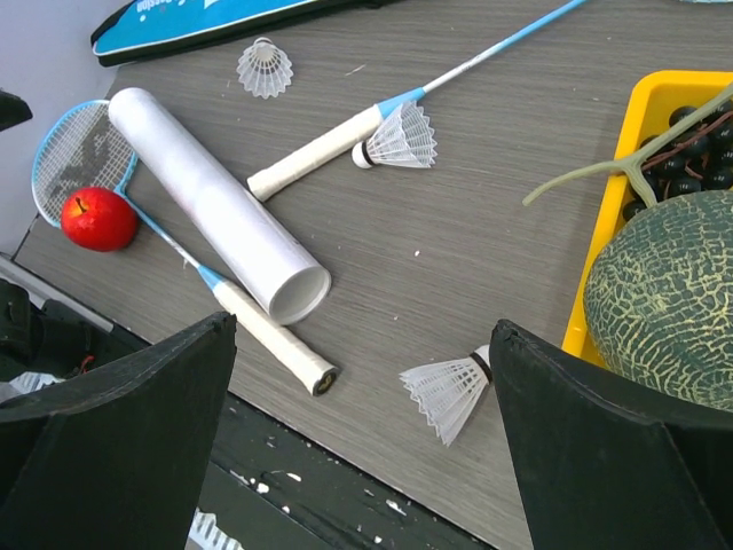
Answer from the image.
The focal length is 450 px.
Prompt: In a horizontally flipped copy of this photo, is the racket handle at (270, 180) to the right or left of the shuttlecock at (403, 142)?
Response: right

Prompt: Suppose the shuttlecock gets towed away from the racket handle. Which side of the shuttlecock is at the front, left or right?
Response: right

